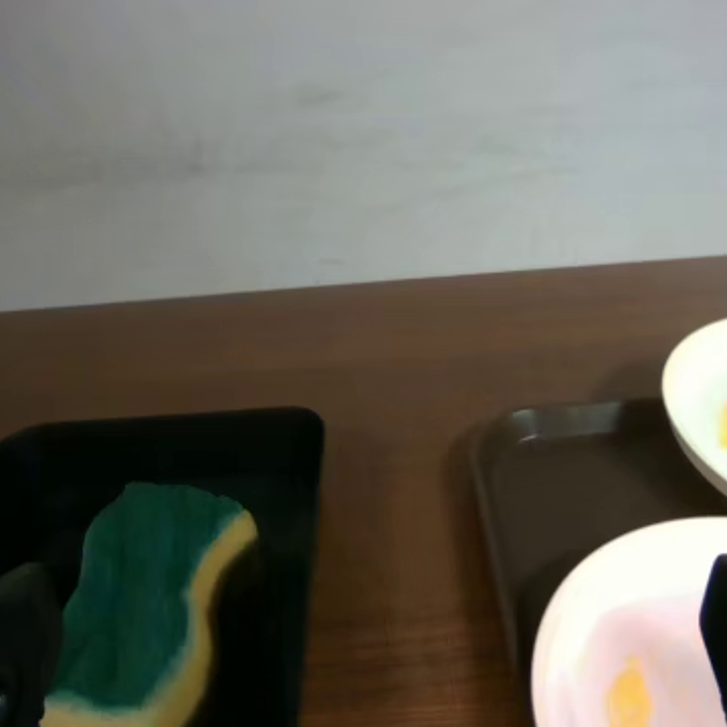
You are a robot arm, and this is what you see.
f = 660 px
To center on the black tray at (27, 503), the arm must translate left.
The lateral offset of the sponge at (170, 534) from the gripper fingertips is 3.9 inches left.
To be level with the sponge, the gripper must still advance 6.5 inches.
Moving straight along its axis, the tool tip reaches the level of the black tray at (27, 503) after 8.7 inches.
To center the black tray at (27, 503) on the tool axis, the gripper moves 7.9 inches left and 6.2 inches down.
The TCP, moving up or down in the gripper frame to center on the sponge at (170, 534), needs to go 5.1 inches down.
